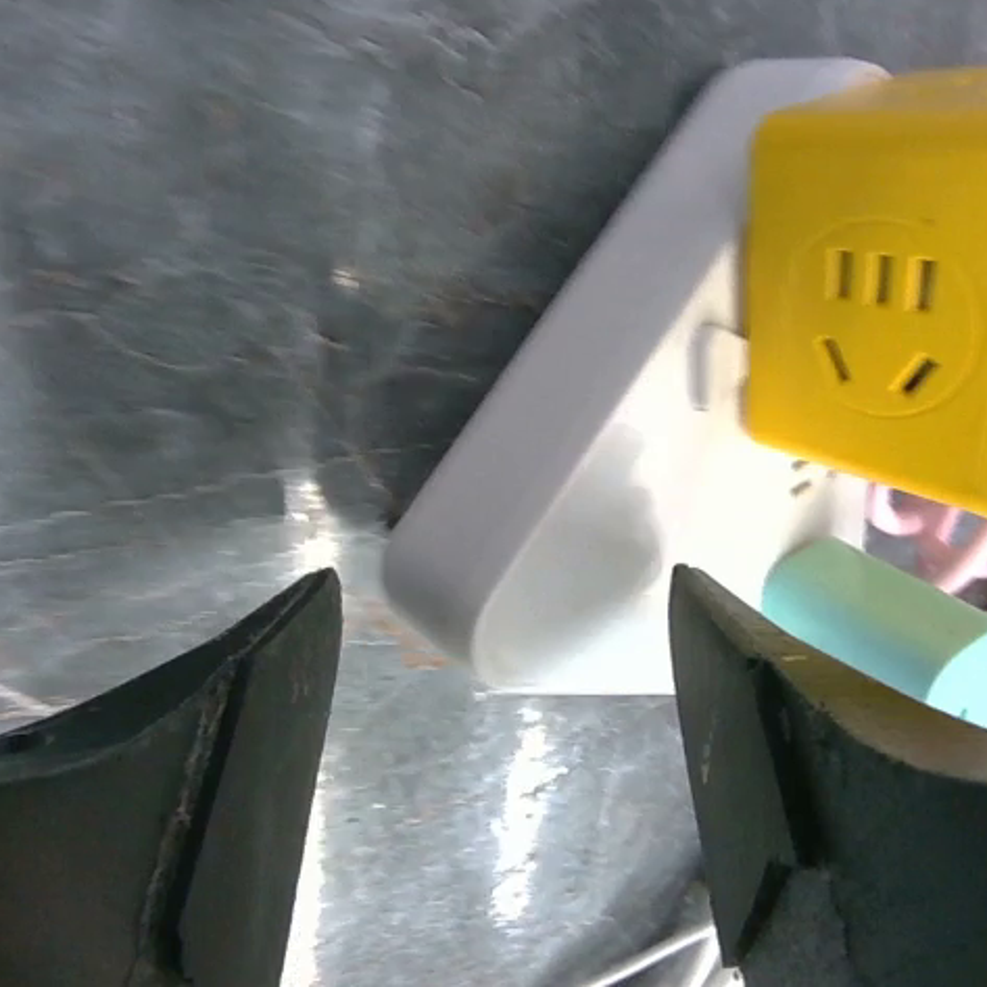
**Suppose this picture is shown in a mirrored, selfie-style preview. Does the teal plug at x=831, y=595 appear on the right or left side of the white power strip?**
left

**Is it wrong to say the teal plug isn't to the left of the white power strip?**
no

